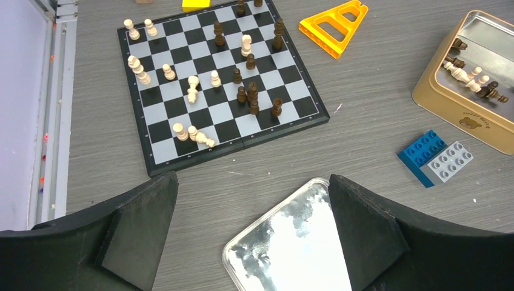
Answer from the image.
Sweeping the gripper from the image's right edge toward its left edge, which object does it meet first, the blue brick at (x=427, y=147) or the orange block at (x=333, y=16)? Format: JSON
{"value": "the blue brick"}
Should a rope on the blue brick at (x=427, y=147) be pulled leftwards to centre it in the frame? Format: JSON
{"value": "yes"}
